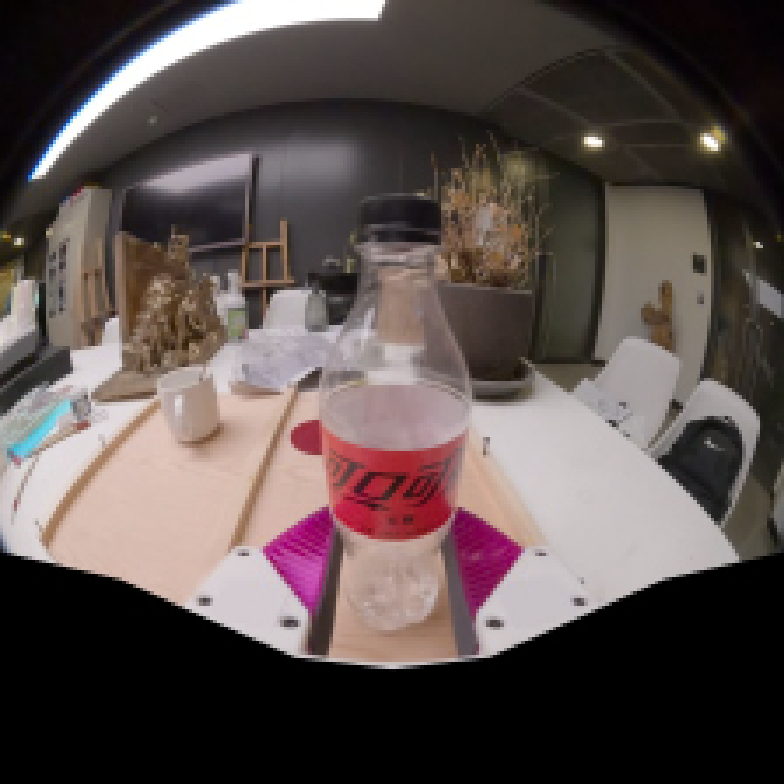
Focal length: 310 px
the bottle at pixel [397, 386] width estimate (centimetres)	5
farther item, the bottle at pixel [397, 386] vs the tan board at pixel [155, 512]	tan board
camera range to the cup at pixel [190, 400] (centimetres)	33
